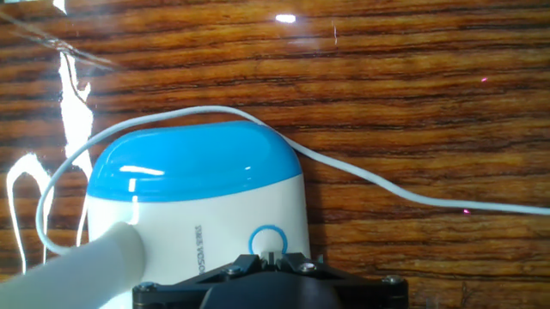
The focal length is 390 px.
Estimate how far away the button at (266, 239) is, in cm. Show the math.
Actual size ≈ 2.5 cm
Edge pixels: (249, 239), (286, 239)
Size in the image = 286 - 249 = 37 px
Distance from the camera = focal length * actual size / size in the image = 390 * 2.5 / 37 = 26.4 cm
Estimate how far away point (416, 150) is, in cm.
28.3
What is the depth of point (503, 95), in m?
0.28
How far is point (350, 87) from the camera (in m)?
0.29
